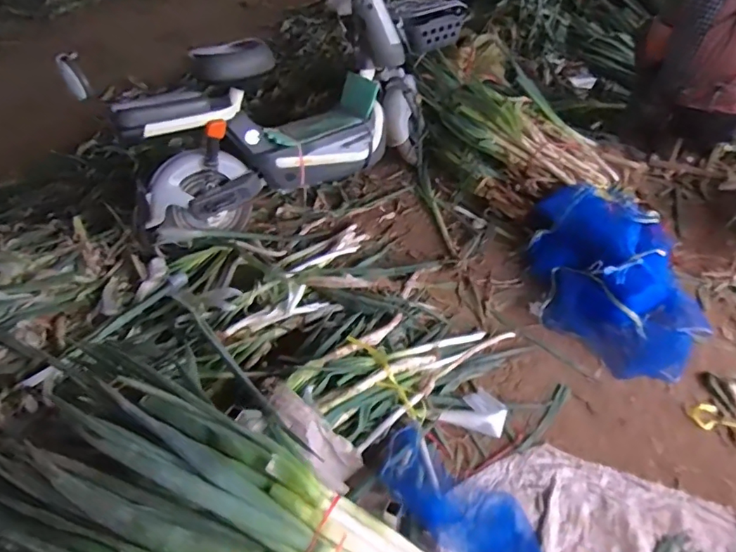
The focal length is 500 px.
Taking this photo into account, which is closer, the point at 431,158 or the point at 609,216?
the point at 609,216

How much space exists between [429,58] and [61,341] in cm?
166.2

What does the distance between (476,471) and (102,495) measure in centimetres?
89.0

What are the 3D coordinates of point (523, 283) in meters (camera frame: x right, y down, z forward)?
(0.534, 0.024, 1.708)

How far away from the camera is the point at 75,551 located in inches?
29.97

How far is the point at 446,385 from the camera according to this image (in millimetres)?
1445

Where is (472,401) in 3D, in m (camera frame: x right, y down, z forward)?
(0.299, 0.357, 1.419)

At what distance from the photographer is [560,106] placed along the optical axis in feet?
8.09

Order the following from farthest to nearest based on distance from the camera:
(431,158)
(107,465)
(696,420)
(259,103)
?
(259,103)
(431,158)
(696,420)
(107,465)

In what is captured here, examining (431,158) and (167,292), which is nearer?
(167,292)

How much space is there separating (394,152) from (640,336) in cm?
117.9

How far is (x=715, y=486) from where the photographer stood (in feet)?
4.07

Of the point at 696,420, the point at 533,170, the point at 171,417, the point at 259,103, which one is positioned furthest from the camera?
the point at 259,103

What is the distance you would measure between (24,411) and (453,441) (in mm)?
1160

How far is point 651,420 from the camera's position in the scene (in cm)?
137.2

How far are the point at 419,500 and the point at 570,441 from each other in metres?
0.44

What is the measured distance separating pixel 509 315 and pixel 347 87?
3.423ft

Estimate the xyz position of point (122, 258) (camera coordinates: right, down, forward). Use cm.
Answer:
(-88.1, -6.3, 178.8)

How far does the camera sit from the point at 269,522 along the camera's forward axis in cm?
81.0

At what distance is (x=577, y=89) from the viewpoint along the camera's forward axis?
242.6cm

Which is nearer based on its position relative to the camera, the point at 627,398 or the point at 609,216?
the point at 627,398

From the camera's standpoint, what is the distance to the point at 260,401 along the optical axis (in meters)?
1.30

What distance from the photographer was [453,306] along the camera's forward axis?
167.4cm
